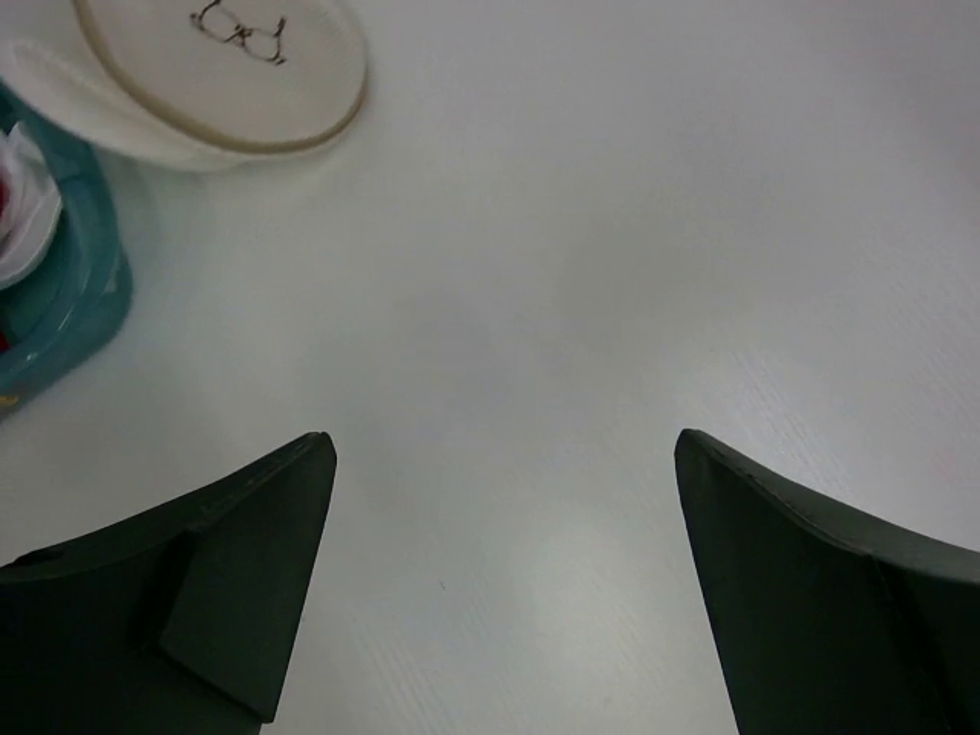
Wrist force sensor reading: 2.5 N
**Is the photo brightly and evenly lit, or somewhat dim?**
The photo is somewhat dim, with a soft patch of glare on the pale surface.

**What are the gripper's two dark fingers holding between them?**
Nothing, as the gap between the fingers is empty.

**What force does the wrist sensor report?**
The wrist sensor reports a force of 2.5 N.

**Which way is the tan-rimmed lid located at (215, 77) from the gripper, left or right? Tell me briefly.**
Should be left.

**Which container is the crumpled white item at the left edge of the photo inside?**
The teal container

